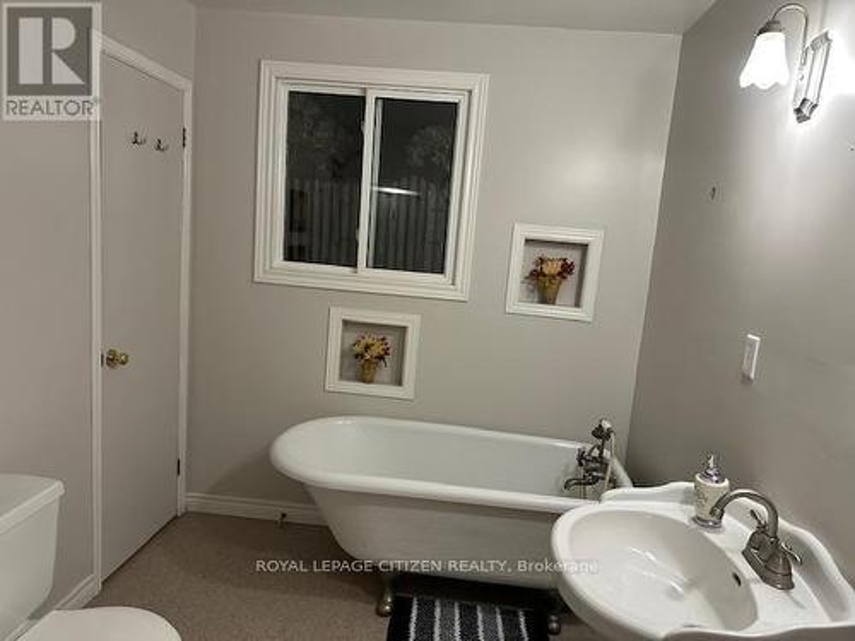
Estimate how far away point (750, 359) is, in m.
1.60
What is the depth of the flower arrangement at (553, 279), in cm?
259.0
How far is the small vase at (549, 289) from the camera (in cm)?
259.6
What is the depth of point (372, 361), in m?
2.69
